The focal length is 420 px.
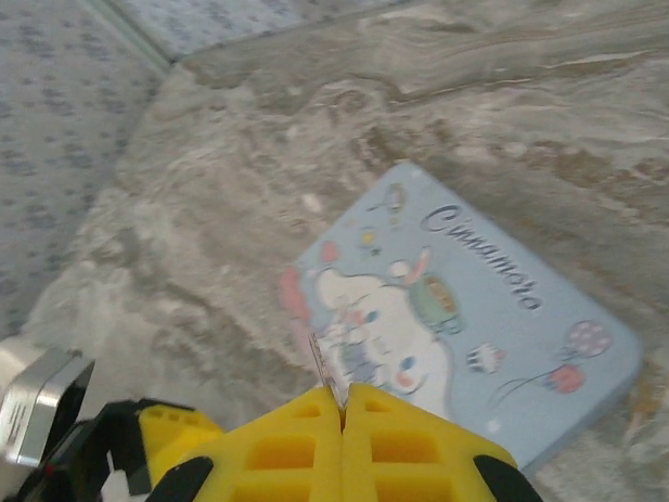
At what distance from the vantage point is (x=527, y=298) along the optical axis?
199 mm

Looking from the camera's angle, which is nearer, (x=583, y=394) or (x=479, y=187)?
(x=583, y=394)

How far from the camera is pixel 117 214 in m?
0.61

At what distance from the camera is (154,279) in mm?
494

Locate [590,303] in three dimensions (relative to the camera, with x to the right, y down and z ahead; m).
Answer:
(0.113, 0.023, 0.185)

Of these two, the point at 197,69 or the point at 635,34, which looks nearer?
the point at 635,34

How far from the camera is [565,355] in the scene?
0.18 m

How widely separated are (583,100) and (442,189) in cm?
15.7

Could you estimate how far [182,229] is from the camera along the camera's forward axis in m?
0.51

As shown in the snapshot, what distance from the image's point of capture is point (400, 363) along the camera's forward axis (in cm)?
21.9

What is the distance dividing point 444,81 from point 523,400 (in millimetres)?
308

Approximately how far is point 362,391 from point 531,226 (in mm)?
248

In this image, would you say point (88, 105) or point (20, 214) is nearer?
point (20, 214)

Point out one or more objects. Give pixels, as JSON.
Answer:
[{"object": "key", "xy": [326, 370]}]

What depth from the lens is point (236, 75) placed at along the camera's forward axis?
0.61 meters

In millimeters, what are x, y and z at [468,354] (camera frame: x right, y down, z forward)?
(65, 50, 203)

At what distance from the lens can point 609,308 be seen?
24.7cm

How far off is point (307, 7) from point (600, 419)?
56.9 centimetres
